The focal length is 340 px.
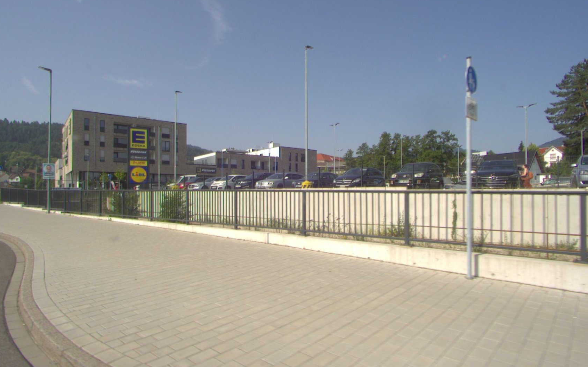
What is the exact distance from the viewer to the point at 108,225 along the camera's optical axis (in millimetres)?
12182

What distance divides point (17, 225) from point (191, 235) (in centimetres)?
765

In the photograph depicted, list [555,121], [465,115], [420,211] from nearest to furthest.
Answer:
[465,115] < [420,211] < [555,121]

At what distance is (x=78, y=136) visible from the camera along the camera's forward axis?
69.7m

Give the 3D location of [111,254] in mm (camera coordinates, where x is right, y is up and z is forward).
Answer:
(-3836, -1446, 7070)

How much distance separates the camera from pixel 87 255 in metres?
6.91

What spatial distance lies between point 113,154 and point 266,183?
64.7 m

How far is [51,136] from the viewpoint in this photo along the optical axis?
1938 centimetres

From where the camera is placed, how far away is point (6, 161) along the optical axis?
91.8 feet

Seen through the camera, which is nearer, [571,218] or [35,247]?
[35,247]

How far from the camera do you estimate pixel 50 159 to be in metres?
19.4

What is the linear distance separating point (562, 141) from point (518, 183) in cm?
6659

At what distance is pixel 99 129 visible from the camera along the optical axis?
237 ft

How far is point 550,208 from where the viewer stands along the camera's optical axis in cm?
1213

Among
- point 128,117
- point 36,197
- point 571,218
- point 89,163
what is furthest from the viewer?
point 128,117

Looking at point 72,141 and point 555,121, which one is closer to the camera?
point 555,121

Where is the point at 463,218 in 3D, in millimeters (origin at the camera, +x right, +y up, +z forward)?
(6816, -1360, 13882)

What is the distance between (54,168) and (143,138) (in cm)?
2346

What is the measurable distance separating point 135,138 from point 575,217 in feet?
138

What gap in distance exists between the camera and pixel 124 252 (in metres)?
7.22

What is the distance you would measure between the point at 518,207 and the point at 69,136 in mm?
88239

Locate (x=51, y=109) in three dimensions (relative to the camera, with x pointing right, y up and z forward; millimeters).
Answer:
(-14030, 4081, 19414)

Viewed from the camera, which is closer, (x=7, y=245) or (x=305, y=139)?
(x=7, y=245)
